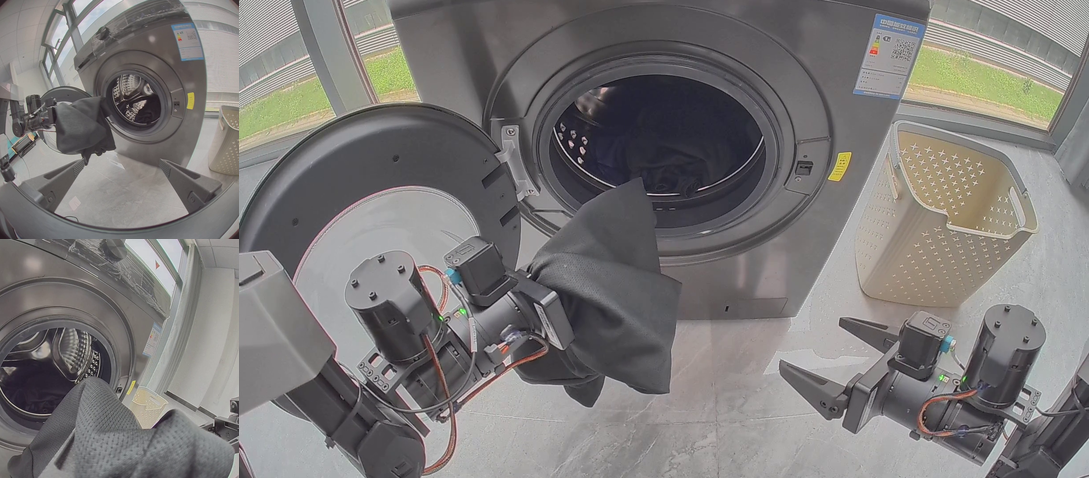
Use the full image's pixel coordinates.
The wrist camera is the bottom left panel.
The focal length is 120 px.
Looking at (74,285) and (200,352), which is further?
(200,352)

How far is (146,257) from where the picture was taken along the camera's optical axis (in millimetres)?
1269

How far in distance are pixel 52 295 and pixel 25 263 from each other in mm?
70

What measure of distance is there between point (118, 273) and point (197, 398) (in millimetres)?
2530

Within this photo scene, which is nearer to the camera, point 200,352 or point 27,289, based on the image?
point 27,289

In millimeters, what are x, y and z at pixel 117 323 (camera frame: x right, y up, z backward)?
(-2, 84, -294)

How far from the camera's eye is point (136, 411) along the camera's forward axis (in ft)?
2.159

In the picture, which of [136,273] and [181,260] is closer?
[136,273]

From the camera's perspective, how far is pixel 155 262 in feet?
4.638

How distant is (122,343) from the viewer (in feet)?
1.085

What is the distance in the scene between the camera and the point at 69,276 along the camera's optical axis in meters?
0.179

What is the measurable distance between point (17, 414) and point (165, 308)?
0.539 meters

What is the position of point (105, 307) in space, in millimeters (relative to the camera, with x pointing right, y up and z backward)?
(-27, 111, -255)

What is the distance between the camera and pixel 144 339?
1.250 feet

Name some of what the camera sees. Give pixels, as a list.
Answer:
- white wall (224,334)

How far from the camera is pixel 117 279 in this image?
240 millimetres

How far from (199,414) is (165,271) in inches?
94.42

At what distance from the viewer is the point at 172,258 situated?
167.5cm
